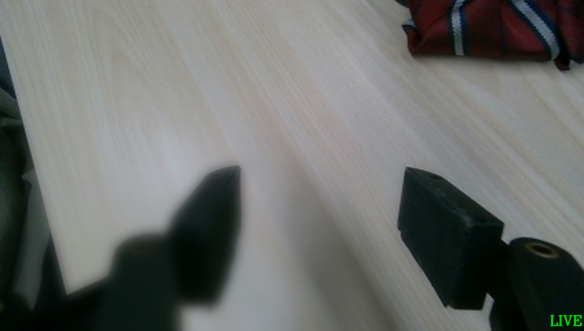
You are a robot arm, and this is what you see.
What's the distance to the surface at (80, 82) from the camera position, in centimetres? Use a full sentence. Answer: As far as I can tell, the surface at (80, 82) is 18.7 cm from the camera.
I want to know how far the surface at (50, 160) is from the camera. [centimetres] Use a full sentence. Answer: Relative to the camera, the surface at (50, 160) sits at a depth of 17.4 cm.
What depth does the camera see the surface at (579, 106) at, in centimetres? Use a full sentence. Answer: The z-distance from the camera to the surface at (579, 106) is 14.2 cm.
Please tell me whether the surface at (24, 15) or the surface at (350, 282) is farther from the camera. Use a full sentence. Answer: From the camera's viewpoint, the farther of the surface at (24, 15) and the surface at (350, 282) is the surface at (24, 15).
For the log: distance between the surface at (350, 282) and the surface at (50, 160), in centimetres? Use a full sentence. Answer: The segment joining the surface at (350, 282) and the surface at (50, 160) has a length of 18.1 cm.
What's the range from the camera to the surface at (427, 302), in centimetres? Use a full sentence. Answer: The distance from the camera to the surface at (427, 302) is 12.8 cm.
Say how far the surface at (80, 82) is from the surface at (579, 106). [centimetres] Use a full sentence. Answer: The real-world distance between the surface at (80, 82) and the surface at (579, 106) is approximately 27.5 cm.
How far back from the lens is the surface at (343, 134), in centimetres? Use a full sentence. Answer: The surface at (343, 134) lies at roughly 15.4 cm from the camera.
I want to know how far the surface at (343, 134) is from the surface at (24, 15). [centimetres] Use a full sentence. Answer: The straight-line distance between the surface at (343, 134) and the surface at (24, 15) is 24.1 cm.
